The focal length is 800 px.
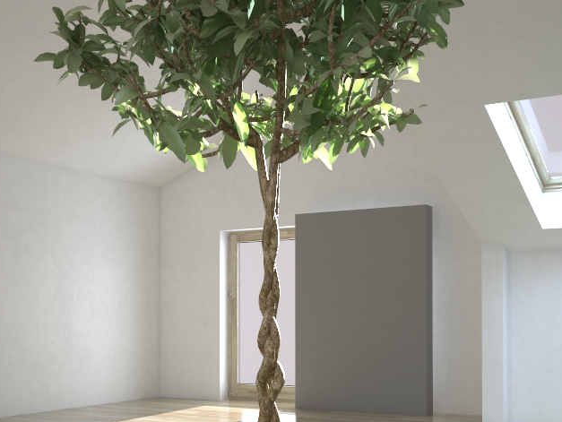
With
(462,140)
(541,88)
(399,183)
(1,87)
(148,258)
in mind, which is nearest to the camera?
(541,88)

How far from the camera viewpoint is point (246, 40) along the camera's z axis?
1.31 meters

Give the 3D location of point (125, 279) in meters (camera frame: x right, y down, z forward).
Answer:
(-1.95, 0.87, 10.06)

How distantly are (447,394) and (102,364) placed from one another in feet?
13.6

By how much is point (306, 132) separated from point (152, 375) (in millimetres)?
9346

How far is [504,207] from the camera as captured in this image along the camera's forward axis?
6.69 m

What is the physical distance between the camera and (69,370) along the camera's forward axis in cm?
911

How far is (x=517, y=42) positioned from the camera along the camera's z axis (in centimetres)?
491

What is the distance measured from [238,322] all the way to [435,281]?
109 inches

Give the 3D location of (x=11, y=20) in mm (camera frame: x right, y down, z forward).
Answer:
(-2161, -1513, 6728)

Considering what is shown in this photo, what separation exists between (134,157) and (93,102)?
1482 millimetres

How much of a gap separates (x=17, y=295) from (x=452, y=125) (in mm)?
5153

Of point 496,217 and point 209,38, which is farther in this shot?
point 496,217

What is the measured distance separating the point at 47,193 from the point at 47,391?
221 centimetres

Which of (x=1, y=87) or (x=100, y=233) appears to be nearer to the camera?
(x=1, y=87)

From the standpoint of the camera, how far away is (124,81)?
1677mm

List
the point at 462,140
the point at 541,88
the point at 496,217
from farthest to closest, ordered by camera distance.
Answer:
the point at 496,217 > the point at 462,140 > the point at 541,88

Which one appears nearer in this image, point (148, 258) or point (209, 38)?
point (209, 38)

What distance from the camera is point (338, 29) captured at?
161cm

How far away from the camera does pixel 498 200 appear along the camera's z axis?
6600 millimetres

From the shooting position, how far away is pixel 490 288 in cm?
727

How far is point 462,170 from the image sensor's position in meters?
6.31

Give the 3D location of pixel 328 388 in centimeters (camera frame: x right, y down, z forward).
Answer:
(53, 199, 878)
